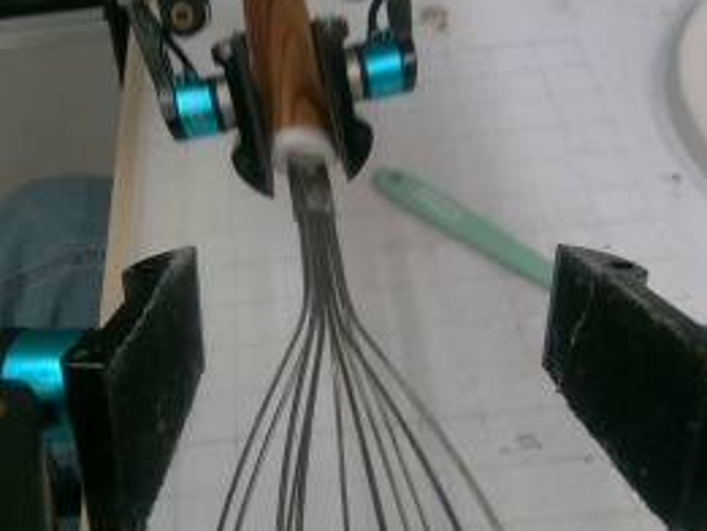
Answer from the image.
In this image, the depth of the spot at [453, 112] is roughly 0.307 metres.
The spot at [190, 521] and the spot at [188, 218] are 0.137 metres apart.
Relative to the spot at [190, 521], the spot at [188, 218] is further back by 0.065 metres.
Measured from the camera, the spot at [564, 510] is 0.215 metres away.
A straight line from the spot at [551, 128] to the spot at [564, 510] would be 0.178 metres long.
